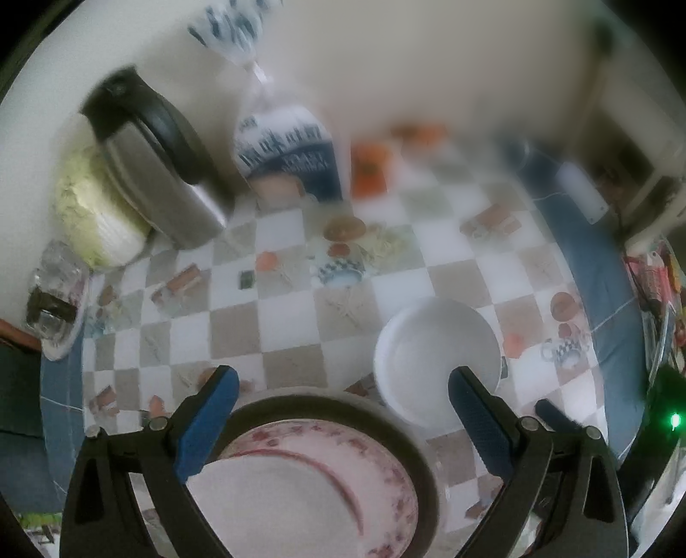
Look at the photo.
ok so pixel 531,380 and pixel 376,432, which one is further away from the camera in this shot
Pixel 531,380 is the more distant one.
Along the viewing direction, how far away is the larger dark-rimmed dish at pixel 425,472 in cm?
That's 17.0 cm.
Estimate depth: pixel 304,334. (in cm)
27.9 cm, roughly.
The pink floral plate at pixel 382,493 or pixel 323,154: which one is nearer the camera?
The pink floral plate at pixel 382,493, it seems.
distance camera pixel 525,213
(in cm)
Estimated at 30.9 cm.
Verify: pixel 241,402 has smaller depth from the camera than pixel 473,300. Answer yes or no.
Yes
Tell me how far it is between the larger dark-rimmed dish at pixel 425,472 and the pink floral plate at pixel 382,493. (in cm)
Around 4.5 cm.
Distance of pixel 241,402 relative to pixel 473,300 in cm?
Best guess: 26.0 cm.
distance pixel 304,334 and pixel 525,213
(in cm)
The distance is about 35.4 cm.
